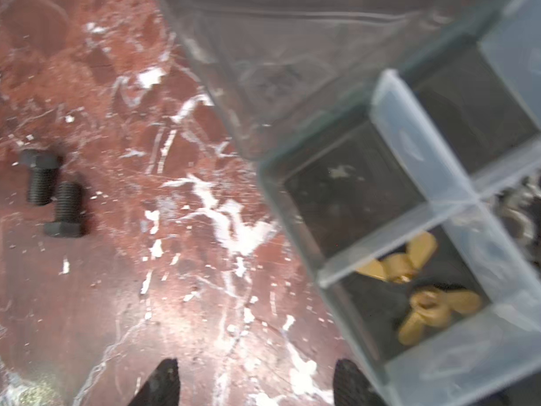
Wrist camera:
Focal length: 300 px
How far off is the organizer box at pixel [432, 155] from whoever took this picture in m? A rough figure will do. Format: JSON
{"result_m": 0.14}

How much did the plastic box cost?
I can't tell what the box cost from a photo.

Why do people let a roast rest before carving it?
Resting helps the meat hold on to its juices when it is cut.

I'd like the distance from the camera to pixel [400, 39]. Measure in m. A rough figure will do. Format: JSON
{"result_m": 0.19}

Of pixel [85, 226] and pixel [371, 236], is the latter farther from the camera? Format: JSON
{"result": false}

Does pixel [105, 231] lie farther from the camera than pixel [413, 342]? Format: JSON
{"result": true}

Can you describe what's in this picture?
A clear plastic box with compartments, holding brass-coloured wing nuts and some silvery metal parts, sits on a reddish marbled surface beside two dark bolts, with dark gripper tips at the bottom edge.

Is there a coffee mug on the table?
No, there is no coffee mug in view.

